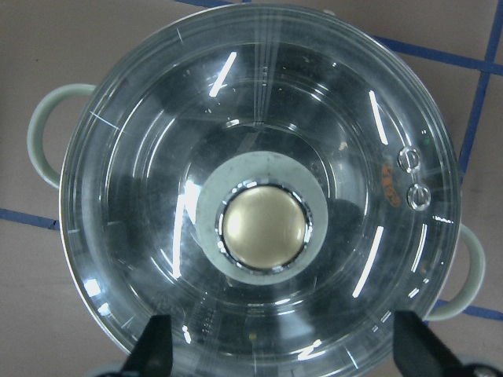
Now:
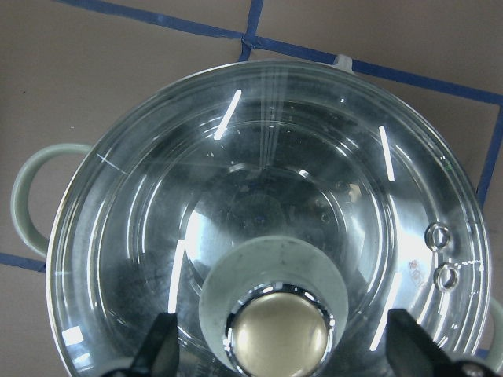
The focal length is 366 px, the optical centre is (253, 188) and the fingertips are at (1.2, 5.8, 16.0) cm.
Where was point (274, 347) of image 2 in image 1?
[259, 232]
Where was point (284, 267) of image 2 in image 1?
[270, 176]
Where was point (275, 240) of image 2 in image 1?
[262, 154]
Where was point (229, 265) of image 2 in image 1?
[221, 177]
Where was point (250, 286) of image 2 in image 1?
[239, 182]
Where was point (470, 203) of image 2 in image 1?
[438, 128]
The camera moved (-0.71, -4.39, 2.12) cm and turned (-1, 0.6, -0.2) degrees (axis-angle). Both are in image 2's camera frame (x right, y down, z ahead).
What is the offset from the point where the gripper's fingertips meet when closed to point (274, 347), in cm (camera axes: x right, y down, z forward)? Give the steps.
Match in image 1: (259, 232)
Lens distortion: small
With the camera's turn undone = (259, 232) rotated by (1, -0.6, 0.2) degrees = (255, 226)
Shift in y = 226 - 347 = -121 px
Pixels from centre = 226 - 188 = 38 px
Depth = (focal length * move down - pixels from centre * move ahead) / shift = (366 * (-4.39) - 38 * 2.12) / (-121) = (-1606.74 - 80.56) / (-121) = -1687.3 / (-121) = 13.9 cm
Right of the camera = (x - centre x) * depth / focal length = (274 - 253) * 13.9 / 366 = 0.8 cm
Down from the camera = (y - centre y) * depth / focal length = (347 - 188) * 13.9 / 366 = 6.0 cm
From the fingertips = (right, down, depth) - fingertips = (0.8, 6.0, 13.9) - (1.2, 5.8, 16.0) = (-0.4, 0.2, -2.1) cm
Between the fingers? yes
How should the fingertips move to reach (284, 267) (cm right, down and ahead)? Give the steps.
Match in image 1: (270, 176)
Lens distortion: small
With the camera's turn undone = (270, 176) rotated by (1, -0.6, 0.2) degrees = (266, 170)
Shift in y = 170 - 267 = -97 px
Pixels from centre = 170 - 188 = -18 px
Depth = (focal length * move down - pixels from centre * move ahead) / shift = (366 * (-4.39) - (-18) * 2.12) / (-97) = (-1606.74 - (-38.16)) / (-97) = -1568.58 / (-97) = 16.2 cm
Right of the camera = (x - centre x) * depth / focal length = (284 - 253) * 16.2 / 366 = 1.4 cm
Down from the camera = (y - centre y) * depth / focal length = (267 - 188) * 16.2 / 366 = 3.5 cm
From the fingertips = (right, down, depth) - fingertips = (1.4, 3.5, 16.2) - (1.2, 5.8, 16.0) = (0.2, -2.3, 0.2) cm
Between the fingers? no
